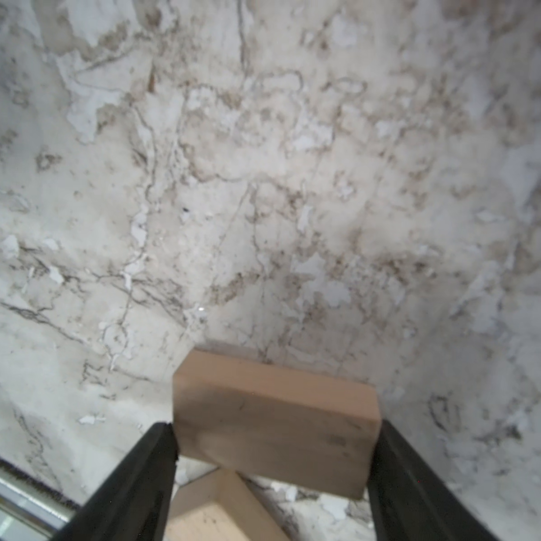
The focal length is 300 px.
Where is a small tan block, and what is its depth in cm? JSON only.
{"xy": [288, 425], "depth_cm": 8.3}
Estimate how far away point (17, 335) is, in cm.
11.4
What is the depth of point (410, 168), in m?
0.074
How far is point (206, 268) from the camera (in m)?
0.092
